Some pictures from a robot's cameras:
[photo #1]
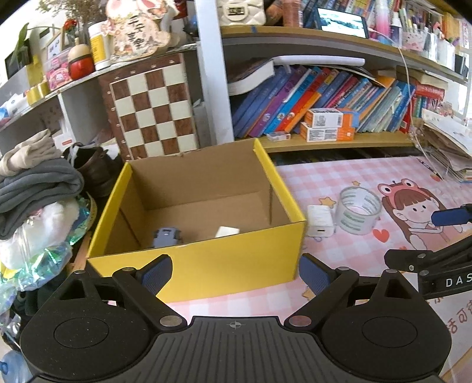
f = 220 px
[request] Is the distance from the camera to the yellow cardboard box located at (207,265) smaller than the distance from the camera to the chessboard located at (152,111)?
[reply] yep
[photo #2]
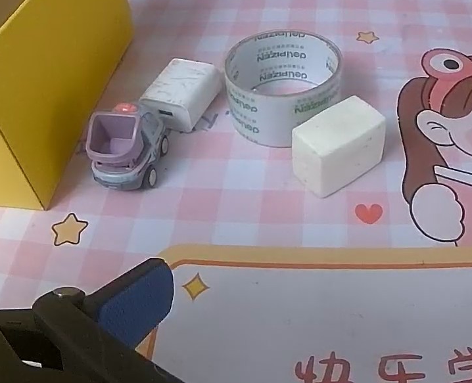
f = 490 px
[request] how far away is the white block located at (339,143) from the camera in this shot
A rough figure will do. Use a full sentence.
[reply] The distance from the camera to the white block located at (339,143) is 275 mm.
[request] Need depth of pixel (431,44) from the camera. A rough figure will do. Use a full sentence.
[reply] The distance from the camera to pixel (431,44) is 398 mm.
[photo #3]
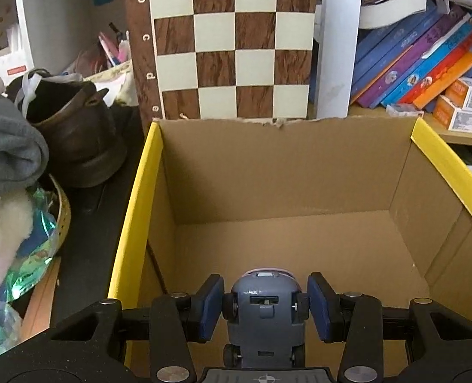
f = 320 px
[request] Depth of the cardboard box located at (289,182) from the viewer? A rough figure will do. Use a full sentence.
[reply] The distance from the camera to the cardboard box located at (289,182) is 294 mm.
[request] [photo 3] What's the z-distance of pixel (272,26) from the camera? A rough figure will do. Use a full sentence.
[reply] The range from the camera to pixel (272,26) is 221 mm.
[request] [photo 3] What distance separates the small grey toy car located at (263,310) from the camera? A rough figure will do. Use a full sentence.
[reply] The range from the camera to the small grey toy car located at (263,310) is 141 mm.
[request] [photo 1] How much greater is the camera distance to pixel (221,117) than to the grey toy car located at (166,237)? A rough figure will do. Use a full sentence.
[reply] Along the depth axis, pixel (221,117) lies beyond the grey toy car located at (166,237) by 135 mm.
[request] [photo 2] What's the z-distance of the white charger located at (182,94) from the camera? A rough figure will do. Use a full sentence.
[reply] The white charger located at (182,94) appears at a camera distance of 342 mm.
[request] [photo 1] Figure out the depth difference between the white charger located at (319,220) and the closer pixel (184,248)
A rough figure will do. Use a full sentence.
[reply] The white charger located at (319,220) is farther from the camera than pixel (184,248) by 126 mm.
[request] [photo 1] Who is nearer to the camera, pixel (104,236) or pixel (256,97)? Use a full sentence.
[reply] Comparing how far pixel (104,236) and pixel (256,97) are from the camera, the nearer is pixel (104,236).
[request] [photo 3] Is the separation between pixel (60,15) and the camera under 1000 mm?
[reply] yep
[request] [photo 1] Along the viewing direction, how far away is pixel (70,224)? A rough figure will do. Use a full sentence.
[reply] Pixel (70,224) has a depth from the camera of 313 mm.
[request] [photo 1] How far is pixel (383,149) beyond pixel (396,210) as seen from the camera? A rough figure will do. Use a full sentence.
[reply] How much farther pixel (383,149) is than pixel (396,210) from the camera: 313 mm.
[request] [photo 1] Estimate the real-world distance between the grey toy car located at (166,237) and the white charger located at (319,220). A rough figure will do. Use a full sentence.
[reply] The direct distance between the grey toy car located at (166,237) and the white charger located at (319,220) works out to 237 mm.
